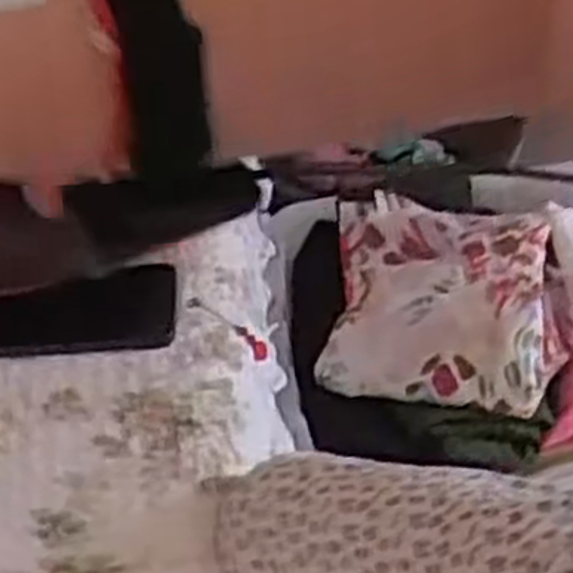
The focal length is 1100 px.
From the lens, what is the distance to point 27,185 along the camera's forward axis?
384 mm

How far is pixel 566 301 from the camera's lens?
993 mm

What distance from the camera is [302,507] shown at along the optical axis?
27.77 inches

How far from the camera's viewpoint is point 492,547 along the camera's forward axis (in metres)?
0.606

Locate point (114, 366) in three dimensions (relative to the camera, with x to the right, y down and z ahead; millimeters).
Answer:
(-130, 63, 858)

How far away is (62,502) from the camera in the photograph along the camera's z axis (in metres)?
0.783

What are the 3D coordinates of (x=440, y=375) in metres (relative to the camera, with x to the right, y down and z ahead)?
(0.133, 0.077, 0.941)

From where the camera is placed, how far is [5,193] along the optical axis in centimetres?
38.4

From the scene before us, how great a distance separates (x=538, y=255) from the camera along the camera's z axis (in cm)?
100.8

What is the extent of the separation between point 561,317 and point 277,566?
16.35 inches

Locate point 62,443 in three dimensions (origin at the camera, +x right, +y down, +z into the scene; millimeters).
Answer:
(-161, 115, 811)

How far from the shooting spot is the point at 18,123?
0.383m

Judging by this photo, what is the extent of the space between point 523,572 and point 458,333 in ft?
1.271

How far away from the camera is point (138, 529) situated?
0.755m
